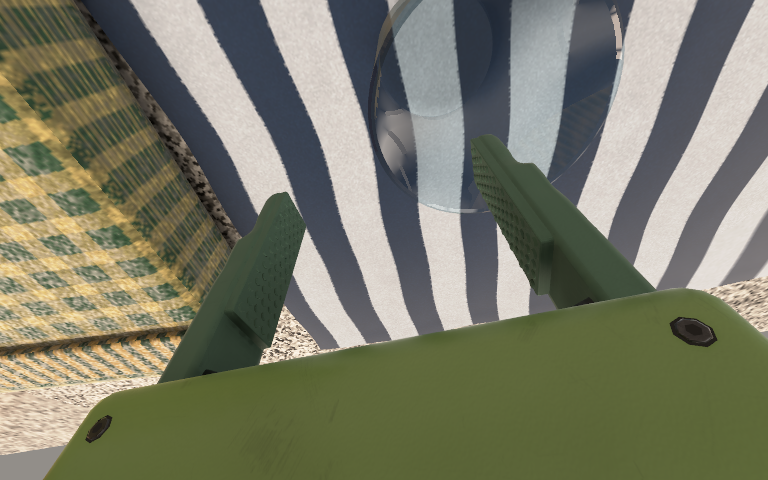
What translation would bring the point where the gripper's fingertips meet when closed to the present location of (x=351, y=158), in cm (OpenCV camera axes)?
(-3.1, -5.4, 15.3)

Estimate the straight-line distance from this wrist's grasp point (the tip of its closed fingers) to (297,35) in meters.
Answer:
0.17

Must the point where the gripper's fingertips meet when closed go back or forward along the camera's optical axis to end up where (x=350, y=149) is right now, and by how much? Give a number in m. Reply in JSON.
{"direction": "forward", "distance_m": 0.147}

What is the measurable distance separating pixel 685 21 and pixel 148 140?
0.44 m

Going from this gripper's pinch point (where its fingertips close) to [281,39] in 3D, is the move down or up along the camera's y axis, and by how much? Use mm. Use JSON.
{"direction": "up", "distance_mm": 129}

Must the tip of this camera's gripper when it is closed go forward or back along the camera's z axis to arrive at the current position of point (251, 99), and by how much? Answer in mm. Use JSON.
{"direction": "forward", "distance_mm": 116}

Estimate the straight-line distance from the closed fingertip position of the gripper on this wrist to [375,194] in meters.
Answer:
0.18

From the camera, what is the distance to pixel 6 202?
203 millimetres

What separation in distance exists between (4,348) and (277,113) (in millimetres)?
382

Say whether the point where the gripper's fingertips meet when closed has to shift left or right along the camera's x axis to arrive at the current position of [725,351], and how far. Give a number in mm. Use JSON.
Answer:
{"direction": "right", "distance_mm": 43}

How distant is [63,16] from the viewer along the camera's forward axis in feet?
0.65

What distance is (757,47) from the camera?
245 mm

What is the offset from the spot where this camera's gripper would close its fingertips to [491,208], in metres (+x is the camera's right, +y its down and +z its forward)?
(0.043, 0.015, -0.028)

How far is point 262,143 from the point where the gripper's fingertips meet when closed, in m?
0.19

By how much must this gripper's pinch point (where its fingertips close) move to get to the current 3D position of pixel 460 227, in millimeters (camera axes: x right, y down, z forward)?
(93, 12, 212)

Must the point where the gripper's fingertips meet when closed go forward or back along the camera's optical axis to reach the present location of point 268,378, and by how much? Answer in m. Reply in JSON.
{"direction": "back", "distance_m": 0.093}

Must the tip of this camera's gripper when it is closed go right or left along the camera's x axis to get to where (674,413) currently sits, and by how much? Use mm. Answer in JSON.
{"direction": "right", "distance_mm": 34}

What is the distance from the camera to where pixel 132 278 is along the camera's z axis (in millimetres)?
253

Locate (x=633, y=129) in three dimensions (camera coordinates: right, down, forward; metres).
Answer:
(0.240, -0.106, 0.286)

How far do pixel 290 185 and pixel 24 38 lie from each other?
7.42 inches
